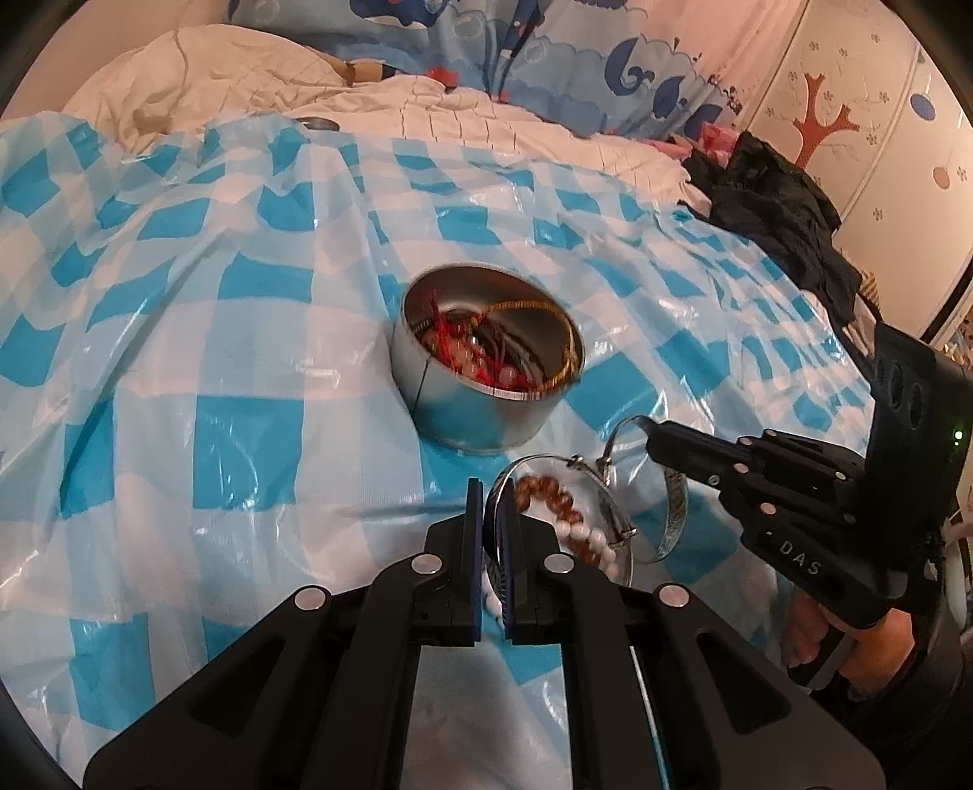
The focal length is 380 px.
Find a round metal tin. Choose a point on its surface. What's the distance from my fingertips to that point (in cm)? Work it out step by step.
Where the fingertips would meet: pixel (482, 494), depth ≈ 13.1 cm
Round metal tin: pixel (486, 419), depth ≈ 17.0 cm
Forward = object depth - fingertip depth = 17.0 - 13.1 = 3.9 cm
Right of the fingertips ≈ 0.2 cm
Down from the fingertips ≈ -2.5 cm
Total distance = √(forward² + right² + down²) = √(3.9² + 0.2² + (-2.5)²) = 4.6 cm
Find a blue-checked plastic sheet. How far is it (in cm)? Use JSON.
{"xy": [182, 364], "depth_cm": 14.3}
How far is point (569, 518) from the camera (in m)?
0.18
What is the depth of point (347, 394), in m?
0.18
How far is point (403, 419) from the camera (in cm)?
17.6
